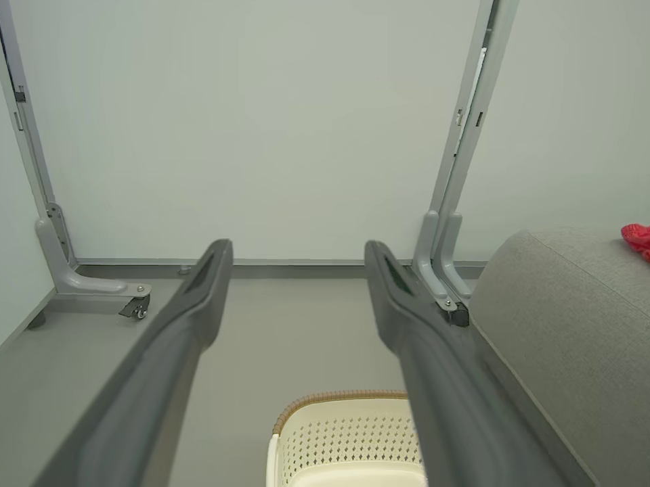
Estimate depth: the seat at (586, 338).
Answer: About 0.486 m
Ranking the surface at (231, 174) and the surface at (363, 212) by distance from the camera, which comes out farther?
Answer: The surface at (363, 212)
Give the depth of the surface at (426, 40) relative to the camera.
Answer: About 0.710 m
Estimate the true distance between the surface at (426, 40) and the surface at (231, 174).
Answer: About 0.515 m
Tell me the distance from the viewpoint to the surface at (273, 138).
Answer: About 0.747 m
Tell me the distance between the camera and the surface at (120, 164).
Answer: About 0.705 m
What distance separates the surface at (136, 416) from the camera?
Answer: About 0.056 m
